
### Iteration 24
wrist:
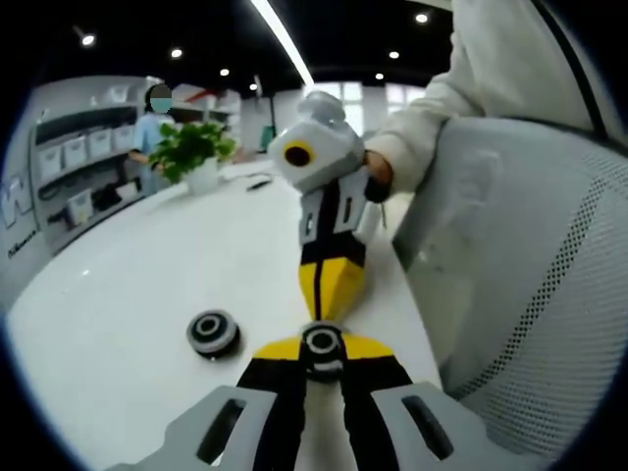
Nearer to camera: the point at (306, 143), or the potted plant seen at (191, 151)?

the point at (306, 143)


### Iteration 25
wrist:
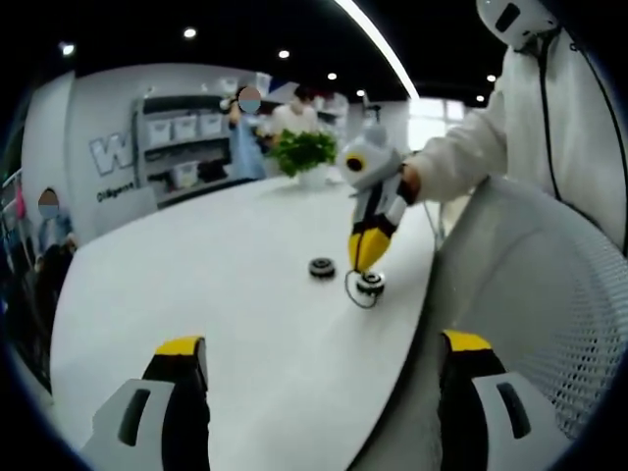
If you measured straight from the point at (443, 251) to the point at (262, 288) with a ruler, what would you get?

roughly 349 millimeters

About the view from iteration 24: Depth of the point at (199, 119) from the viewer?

roughly 2747 millimeters

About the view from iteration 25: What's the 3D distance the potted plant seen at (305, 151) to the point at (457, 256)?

roughly 784 millimeters

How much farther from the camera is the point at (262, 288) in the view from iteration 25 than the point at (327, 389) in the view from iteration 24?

196 millimeters

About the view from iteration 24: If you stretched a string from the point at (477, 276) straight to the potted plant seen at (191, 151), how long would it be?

roughly 820 millimeters

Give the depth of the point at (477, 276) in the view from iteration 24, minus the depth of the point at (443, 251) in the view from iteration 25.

-232 millimeters

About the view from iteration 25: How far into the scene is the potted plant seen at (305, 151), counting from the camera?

roughly 885 millimeters

